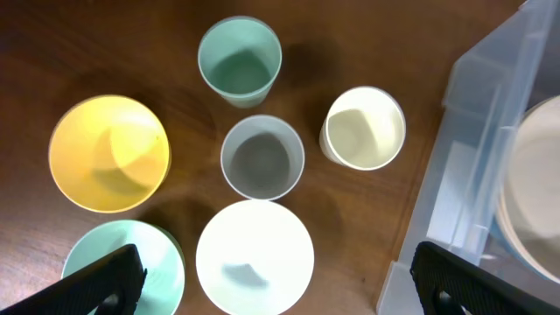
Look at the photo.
From the wrist camera's view, which side of the mint cup faces toward the gripper: left or right?
Right.

In a selfie-style mirrored version of this photo, is the yellow bowl at (109, 161) on the left side?
No.

